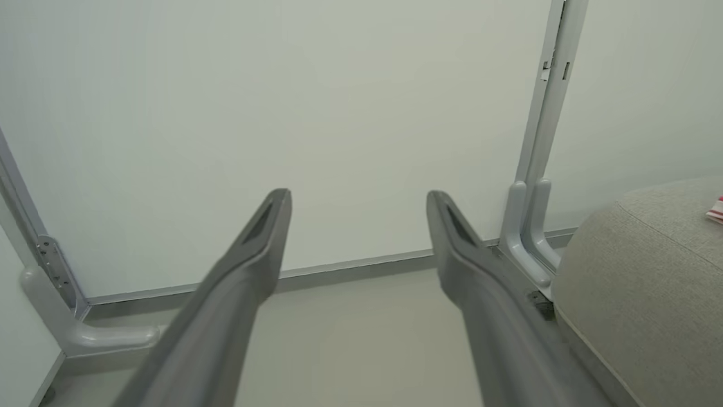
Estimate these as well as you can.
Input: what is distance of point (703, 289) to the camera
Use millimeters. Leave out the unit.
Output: 391
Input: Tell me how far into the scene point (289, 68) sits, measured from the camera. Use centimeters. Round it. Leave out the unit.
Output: 54
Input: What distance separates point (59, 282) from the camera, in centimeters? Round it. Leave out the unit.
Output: 62
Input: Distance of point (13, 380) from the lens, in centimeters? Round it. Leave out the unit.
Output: 44
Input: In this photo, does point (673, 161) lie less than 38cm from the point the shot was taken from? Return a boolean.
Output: False
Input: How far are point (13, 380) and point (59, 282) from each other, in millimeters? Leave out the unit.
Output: 226
